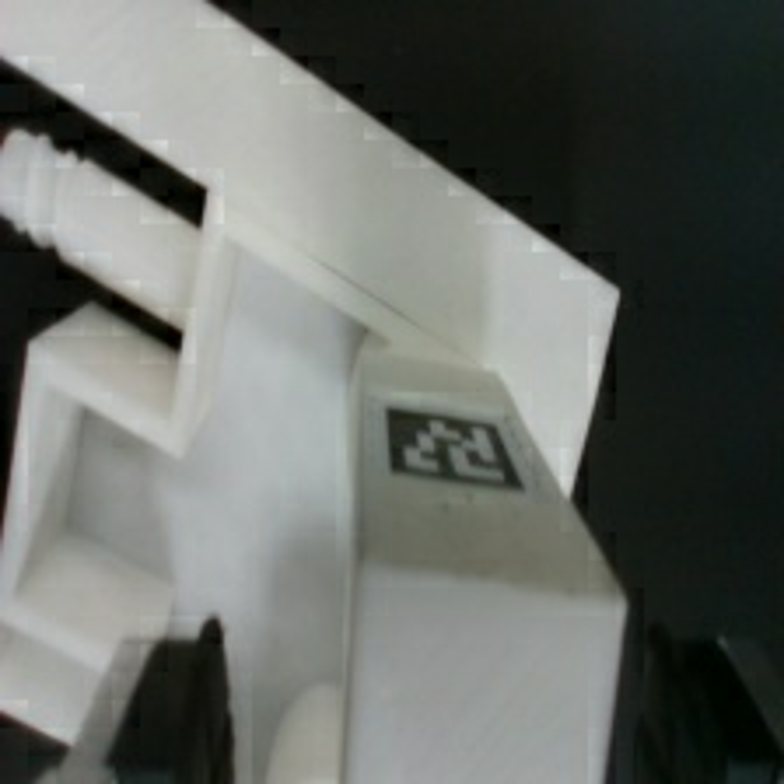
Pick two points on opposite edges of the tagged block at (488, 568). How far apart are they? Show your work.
Actual span ≈ 3.2 cm
Opposite edges: (358, 563), (610, 573)
Span in the image = sqrt((610 - 358)^2 + (573 - 563)^2) = 252 px
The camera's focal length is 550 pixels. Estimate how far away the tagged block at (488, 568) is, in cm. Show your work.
Depth = focal length * actual span / span in the image = 550 * 3.2 / 252 = 7.0 cm
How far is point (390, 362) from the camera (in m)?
0.124
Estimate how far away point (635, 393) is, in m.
0.166
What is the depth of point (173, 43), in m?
0.116
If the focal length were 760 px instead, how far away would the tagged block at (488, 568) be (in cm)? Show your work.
Depth = focal length * actual span / span in the image = 760 * 3.2 / 252 = 9.7 cm
